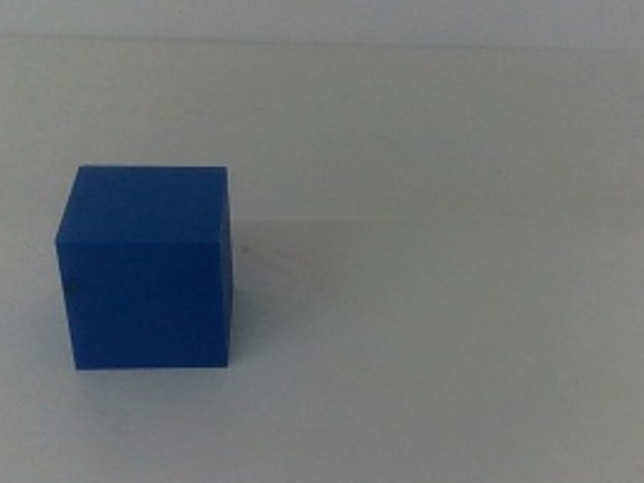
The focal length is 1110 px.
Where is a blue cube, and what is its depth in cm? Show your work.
Position in the image: (145, 216)
Opposite edges: (142, 166), (146, 367)
Apparent size = √((146 - 142)² + (367 - 166)²) = 201 px
Actual size ≈ 7.0 cm
Depth = focal length × actual size / apparent size = 1110 × 7.0 / 201 = 38.7 cm
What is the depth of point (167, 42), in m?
0.63
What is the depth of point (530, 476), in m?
0.35
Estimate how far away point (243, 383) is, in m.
0.38
